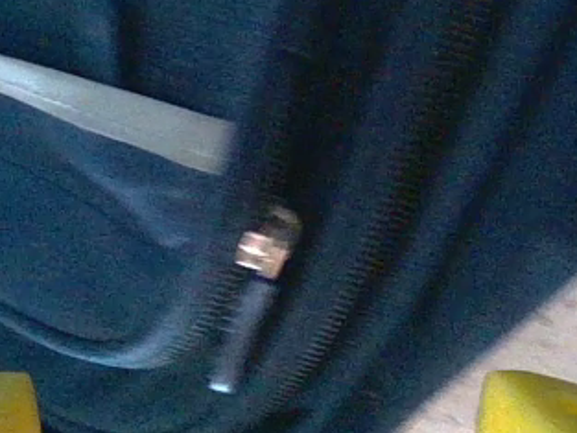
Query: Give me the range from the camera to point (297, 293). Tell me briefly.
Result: About 141 mm.
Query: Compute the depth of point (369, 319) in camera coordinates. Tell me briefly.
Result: Depth: 146 mm.
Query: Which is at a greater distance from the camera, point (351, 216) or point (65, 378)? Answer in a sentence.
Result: Point (65, 378) is more distant.
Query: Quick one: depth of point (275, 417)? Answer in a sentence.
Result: I'd say 155 mm.
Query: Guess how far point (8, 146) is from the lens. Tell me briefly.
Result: Roughly 166 mm from the viewpoint.
